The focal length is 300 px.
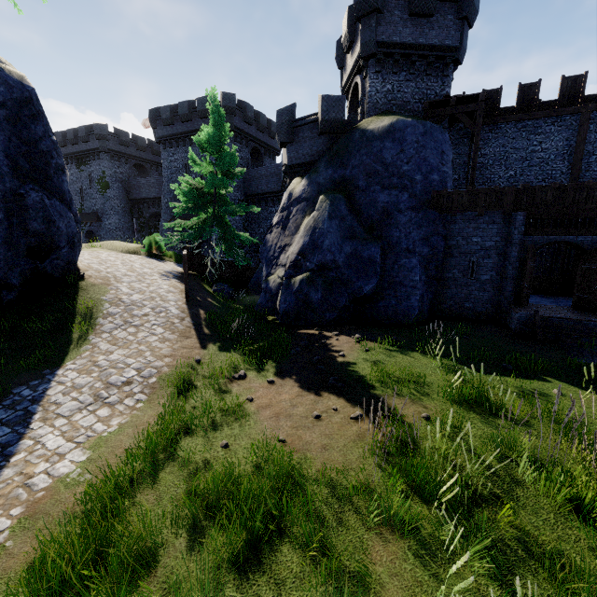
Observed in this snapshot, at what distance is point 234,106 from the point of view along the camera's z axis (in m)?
29.3

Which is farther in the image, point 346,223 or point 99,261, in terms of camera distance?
point 99,261

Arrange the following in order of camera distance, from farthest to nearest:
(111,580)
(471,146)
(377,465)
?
(471,146) > (377,465) > (111,580)

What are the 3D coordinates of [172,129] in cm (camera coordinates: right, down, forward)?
(-1381, -1850, 3262)

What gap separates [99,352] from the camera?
885cm

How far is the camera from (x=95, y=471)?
495 centimetres

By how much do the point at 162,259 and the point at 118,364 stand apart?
44.9 ft

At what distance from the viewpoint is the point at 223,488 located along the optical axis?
4.64 m

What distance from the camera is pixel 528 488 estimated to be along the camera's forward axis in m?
4.54

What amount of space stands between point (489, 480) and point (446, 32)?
21716 millimetres

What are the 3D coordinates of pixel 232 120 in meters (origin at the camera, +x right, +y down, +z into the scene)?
(-6.55, -17.70, 29.73)

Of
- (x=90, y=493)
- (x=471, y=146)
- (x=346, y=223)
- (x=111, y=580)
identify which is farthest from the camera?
(x=471, y=146)

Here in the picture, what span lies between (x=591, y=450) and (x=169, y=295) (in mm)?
13227

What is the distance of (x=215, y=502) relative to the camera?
4.39 meters

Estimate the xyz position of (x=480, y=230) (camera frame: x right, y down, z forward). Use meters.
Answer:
(8.10, -3.01, 13.27)

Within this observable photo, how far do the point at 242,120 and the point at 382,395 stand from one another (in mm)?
32840

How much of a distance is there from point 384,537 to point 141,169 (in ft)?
172

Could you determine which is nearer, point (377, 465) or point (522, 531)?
point (522, 531)

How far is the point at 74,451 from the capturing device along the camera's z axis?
5.39 meters

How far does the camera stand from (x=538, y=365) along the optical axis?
823 centimetres

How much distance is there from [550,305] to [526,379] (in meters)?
7.34

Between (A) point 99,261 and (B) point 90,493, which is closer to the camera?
(B) point 90,493

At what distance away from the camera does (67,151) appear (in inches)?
1606
